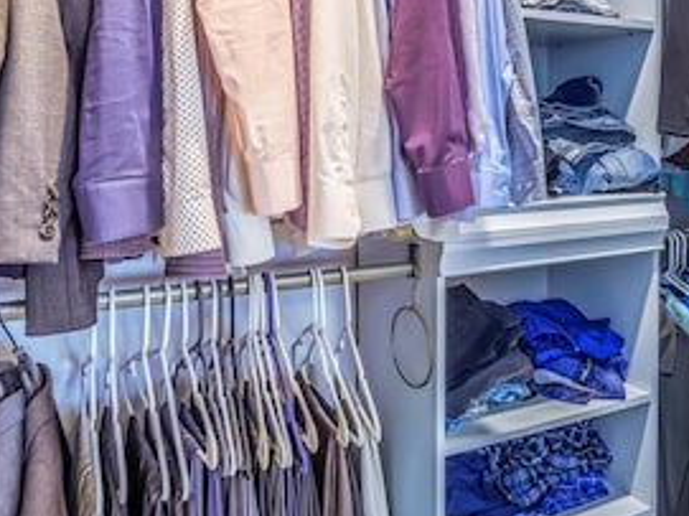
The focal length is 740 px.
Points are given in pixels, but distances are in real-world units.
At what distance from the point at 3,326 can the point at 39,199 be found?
20.0 inches

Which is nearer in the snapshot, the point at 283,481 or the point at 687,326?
the point at 283,481

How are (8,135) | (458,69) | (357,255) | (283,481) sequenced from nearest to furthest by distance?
(8,135) < (458,69) < (283,481) < (357,255)

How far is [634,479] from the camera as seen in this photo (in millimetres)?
1660

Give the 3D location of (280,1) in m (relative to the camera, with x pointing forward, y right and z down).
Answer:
(0.96, -0.08, -0.33)

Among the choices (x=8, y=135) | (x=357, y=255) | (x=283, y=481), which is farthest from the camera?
(x=357, y=255)

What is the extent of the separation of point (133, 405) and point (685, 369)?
43.7 inches

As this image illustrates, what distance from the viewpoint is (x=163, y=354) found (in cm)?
129

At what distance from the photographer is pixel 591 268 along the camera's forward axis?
1738 millimetres

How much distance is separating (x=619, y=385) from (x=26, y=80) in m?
1.29

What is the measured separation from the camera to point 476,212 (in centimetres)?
126

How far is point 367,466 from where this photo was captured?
4.46ft

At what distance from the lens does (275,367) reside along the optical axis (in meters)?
1.37

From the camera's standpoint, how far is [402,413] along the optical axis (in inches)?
59.2

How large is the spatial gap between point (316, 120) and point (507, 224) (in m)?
0.52

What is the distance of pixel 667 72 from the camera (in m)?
1.42

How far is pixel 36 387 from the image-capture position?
1224mm

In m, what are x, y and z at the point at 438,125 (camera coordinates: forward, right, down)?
(1.05, 0.14, -0.19)

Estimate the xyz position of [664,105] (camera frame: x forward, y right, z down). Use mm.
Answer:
(1424, 661, -311)

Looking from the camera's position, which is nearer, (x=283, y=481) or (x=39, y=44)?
(x=39, y=44)

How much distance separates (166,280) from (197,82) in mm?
506

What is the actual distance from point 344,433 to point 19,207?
668mm

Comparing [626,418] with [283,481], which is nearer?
[283,481]
